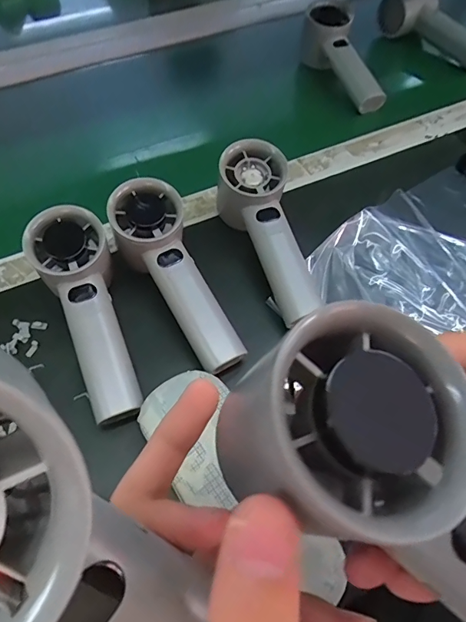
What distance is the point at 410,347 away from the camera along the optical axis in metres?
0.119

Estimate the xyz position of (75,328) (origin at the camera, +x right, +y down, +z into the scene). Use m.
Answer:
(-0.112, 0.012, 0.301)

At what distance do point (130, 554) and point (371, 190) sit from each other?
16.26 inches

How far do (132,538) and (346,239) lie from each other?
0.330 m

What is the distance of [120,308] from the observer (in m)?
0.362

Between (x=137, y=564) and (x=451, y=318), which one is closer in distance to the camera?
(x=137, y=564)

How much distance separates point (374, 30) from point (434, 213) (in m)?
0.376

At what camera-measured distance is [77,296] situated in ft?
1.006

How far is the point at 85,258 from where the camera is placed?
1.034ft

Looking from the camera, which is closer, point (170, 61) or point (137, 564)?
point (137, 564)

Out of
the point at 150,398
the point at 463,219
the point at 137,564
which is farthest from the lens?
the point at 463,219

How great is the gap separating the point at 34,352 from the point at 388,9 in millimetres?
616

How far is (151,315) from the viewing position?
14.18 inches

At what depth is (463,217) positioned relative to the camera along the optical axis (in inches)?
15.91

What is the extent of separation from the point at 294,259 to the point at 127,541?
0.275 meters

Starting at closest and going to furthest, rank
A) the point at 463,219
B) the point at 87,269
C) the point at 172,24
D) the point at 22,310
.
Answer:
the point at 87,269
the point at 22,310
the point at 463,219
the point at 172,24

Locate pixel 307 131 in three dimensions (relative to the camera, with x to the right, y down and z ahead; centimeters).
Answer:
(11.7, -28.3, 68.0)

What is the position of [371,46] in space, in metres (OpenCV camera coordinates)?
(0.203, -0.386, 0.633)

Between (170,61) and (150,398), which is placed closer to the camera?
(150,398)

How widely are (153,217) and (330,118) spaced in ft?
1.240

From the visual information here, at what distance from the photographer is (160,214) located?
12.76 inches

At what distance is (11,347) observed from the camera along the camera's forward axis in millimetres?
321

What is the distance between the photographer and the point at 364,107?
19.15 inches
